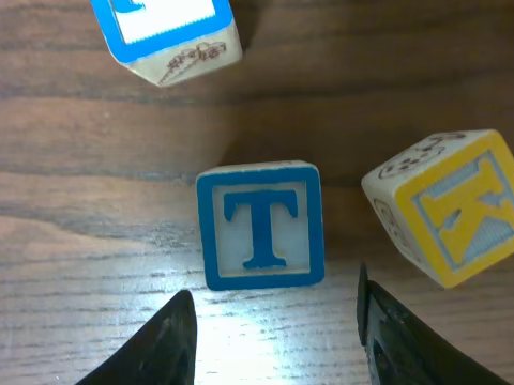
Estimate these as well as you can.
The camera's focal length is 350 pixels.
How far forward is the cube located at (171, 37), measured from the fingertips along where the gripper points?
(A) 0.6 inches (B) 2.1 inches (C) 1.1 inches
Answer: A
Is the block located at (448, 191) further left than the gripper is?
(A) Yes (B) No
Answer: B
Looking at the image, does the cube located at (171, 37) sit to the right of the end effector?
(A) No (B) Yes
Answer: A
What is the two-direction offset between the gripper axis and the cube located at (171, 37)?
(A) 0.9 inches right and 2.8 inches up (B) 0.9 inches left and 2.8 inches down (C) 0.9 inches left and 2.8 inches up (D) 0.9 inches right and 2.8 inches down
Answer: C
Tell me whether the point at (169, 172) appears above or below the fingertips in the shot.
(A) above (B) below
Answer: A
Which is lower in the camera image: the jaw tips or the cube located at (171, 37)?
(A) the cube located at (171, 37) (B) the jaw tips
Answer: B
